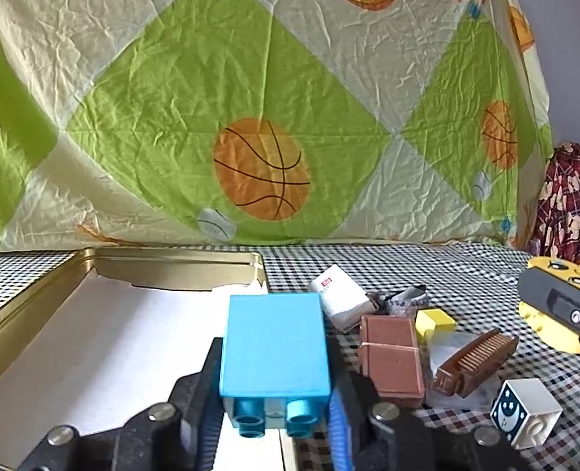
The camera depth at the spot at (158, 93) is 44 cm.
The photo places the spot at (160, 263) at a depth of 34 cm.
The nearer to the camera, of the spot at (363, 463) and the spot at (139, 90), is the spot at (363, 463).
